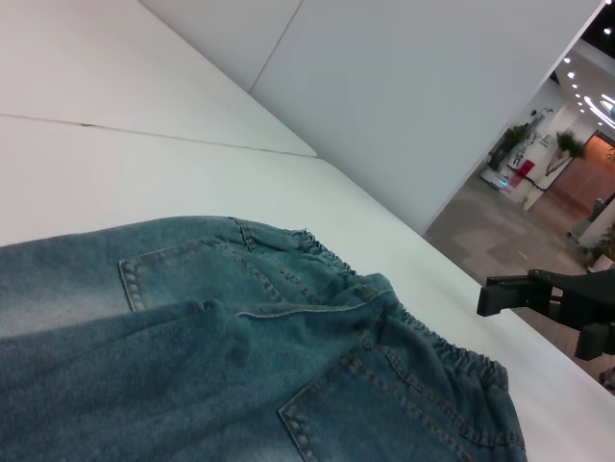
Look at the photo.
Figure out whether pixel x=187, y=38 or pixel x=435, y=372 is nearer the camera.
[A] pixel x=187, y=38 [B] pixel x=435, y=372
B
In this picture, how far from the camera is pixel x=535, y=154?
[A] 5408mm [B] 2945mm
A
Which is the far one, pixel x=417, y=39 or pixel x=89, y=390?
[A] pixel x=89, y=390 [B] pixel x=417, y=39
B
